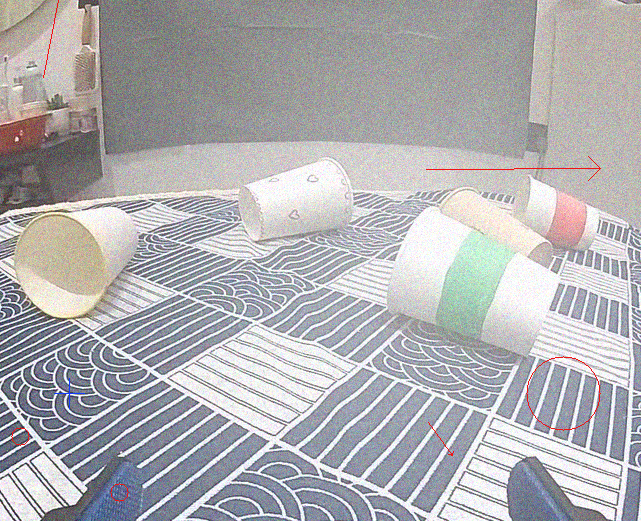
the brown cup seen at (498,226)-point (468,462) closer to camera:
point (468,462)
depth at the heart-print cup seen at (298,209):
16.0 inches
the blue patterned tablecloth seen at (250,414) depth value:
7.8 inches
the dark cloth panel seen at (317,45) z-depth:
41.9 inches
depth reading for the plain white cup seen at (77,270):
11.2 inches
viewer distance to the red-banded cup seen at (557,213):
17.3 inches
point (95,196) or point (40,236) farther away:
point (95,196)
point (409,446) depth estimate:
7.2 inches
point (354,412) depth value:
7.9 inches
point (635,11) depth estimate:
29.2 inches
